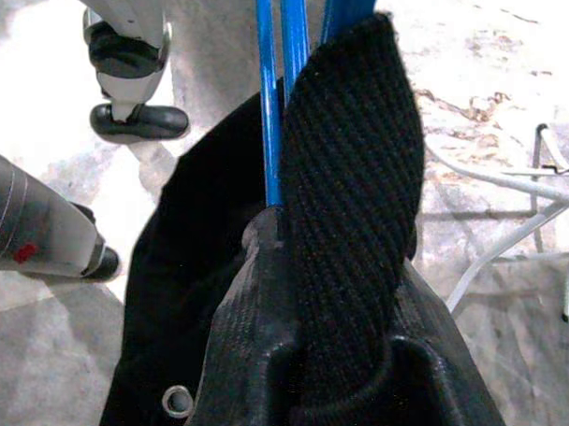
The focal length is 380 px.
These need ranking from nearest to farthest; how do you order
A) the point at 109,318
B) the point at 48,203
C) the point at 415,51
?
the point at 48,203
the point at 109,318
the point at 415,51

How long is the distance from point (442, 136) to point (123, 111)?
0.80 metres

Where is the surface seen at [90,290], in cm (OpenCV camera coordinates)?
(-36.2, 14.4, 71.0)

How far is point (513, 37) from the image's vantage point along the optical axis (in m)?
1.17

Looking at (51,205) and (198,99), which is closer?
(51,205)

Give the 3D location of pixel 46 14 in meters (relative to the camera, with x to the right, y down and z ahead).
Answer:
(-0.491, -0.410, 0.784)

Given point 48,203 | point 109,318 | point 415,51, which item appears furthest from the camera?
point 415,51

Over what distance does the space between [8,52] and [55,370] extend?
0.62m

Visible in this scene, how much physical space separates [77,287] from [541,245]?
1.17 metres

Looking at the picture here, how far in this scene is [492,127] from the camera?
1086mm

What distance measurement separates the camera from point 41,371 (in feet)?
2.21

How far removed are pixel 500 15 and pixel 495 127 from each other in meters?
0.38

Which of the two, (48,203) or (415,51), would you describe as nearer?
(48,203)

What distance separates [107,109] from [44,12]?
273 mm

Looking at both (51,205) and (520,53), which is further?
(520,53)

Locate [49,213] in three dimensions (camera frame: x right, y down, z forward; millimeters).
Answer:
(-186, 0, 301)

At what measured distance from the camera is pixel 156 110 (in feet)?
2.47

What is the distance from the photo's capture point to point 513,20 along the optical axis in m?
1.18

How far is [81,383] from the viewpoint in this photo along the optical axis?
2.252 feet

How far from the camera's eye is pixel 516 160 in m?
1.09

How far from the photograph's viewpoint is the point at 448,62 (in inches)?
42.35

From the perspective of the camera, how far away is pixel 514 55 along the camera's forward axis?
3.783ft

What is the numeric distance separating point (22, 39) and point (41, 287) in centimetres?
49.5
